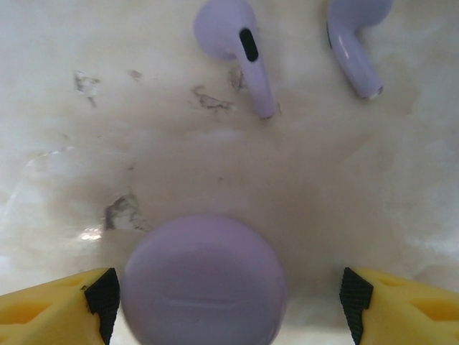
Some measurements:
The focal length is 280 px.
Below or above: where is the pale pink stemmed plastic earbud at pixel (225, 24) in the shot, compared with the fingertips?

Above.

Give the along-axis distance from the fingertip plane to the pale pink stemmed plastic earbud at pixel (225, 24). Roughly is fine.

0.01 m.

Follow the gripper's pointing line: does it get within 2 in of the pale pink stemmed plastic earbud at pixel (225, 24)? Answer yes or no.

No.

